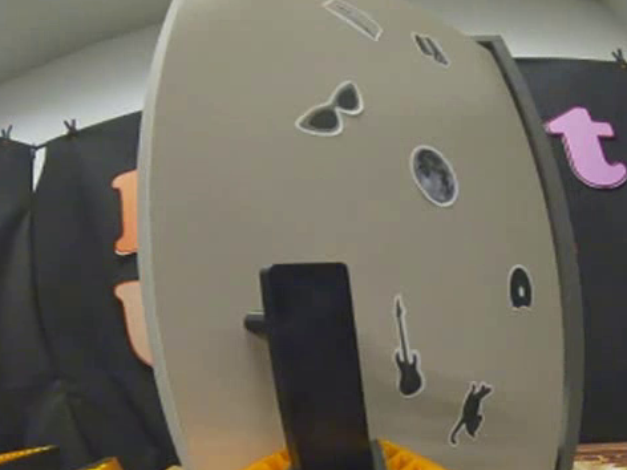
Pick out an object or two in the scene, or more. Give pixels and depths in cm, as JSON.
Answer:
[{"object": "door handle", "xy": [316, 400], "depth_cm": 12.1}]

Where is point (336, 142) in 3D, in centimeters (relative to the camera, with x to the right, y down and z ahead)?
(1.0, -4.5, 17.8)

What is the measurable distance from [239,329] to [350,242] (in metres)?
0.059

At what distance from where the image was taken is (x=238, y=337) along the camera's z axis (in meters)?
0.136

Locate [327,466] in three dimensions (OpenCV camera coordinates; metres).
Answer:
(0.004, 0.085, 0.118)

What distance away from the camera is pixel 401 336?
16.5 cm

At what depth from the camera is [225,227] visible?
14.5cm

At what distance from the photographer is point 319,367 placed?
0.123 metres

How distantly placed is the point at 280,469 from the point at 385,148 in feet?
0.516

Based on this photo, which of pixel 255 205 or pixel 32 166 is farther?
pixel 32 166

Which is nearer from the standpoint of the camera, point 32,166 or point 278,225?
point 278,225

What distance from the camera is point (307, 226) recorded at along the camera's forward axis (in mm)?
161

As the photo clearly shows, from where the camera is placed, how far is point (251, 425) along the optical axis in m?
0.130

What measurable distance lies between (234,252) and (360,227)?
5.5cm

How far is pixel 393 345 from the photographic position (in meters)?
0.162

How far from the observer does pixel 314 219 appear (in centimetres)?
16.3

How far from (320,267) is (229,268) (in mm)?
33
